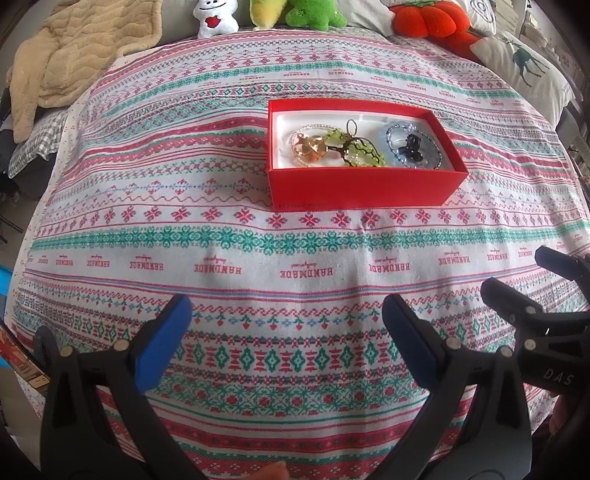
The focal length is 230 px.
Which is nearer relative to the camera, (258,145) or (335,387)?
(335,387)

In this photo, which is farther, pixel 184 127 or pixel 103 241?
pixel 184 127

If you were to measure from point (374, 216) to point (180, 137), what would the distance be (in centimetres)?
23.1

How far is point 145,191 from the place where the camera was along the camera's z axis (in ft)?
0.63

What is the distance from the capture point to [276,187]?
0.554 ft

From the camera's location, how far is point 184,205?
0.19 m

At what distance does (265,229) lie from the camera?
19.2 centimetres

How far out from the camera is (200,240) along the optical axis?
0.566ft

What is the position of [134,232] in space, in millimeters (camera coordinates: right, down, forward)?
(-137, 0, 173)

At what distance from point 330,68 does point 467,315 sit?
38.1 centimetres

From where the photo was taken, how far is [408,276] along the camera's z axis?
0.557ft

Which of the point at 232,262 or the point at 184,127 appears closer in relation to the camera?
the point at 232,262

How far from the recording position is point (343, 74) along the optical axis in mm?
287

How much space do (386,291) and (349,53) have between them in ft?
1.30

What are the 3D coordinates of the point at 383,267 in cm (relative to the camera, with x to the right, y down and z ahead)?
(8.1, 2.9, 17.4)

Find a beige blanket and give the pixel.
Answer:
(70, 52)

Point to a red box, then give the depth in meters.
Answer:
[363, 186], 0.171 meters

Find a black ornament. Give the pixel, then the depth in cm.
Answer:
[413, 147], 17.4 cm

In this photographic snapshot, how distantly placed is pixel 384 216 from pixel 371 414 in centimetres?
16.7

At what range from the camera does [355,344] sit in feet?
0.48
